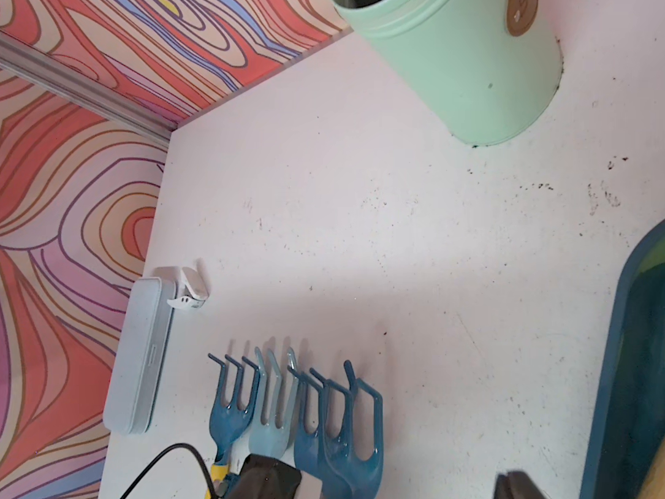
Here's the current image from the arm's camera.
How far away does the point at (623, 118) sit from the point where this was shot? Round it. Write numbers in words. Twenty-seven centimetres
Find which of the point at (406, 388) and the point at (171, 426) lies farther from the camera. The point at (171, 426)
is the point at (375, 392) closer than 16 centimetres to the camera No
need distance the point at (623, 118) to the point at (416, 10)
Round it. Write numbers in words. Seventeen centimetres
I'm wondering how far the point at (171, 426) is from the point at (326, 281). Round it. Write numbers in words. Thirty centimetres
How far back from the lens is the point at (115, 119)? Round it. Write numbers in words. Eighty-one centimetres
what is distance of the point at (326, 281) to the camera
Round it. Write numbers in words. Forty-four centimetres
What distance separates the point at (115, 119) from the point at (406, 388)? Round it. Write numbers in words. Seventy-two centimetres
